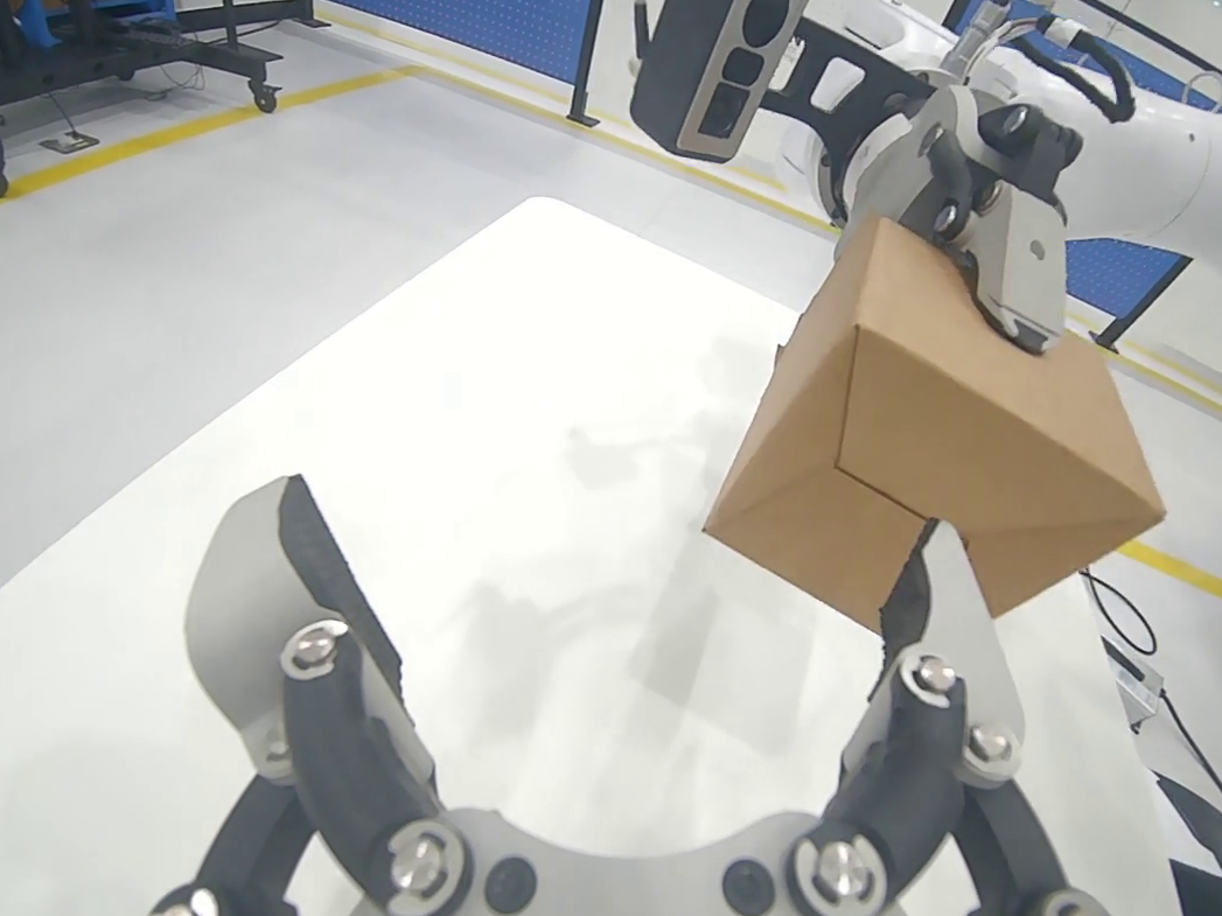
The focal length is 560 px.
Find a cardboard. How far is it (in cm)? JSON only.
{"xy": [898, 413], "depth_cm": 12.4}
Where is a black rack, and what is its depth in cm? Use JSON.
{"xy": [99, 46], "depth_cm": 158.4}
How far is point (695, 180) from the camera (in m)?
2.66
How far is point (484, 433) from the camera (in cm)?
34.6
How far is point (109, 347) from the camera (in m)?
1.06
